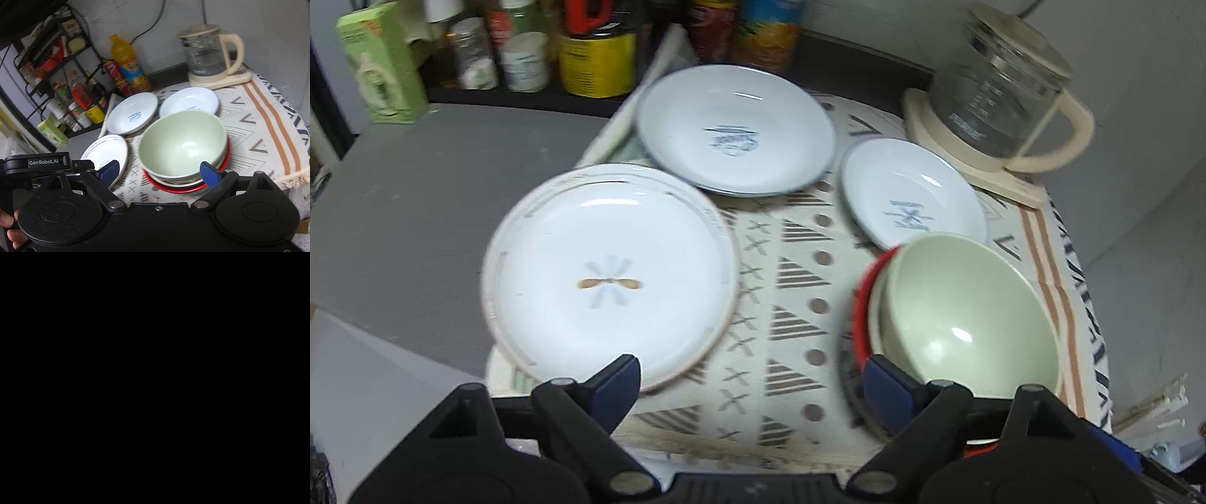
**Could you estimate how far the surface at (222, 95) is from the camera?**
About 41.0 centimetres

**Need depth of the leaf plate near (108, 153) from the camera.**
About 42.6 centimetres

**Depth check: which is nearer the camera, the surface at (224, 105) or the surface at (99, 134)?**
The surface at (224, 105)

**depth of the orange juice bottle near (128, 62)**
About 49.2 centimetres

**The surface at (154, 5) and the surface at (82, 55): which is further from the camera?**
The surface at (82, 55)

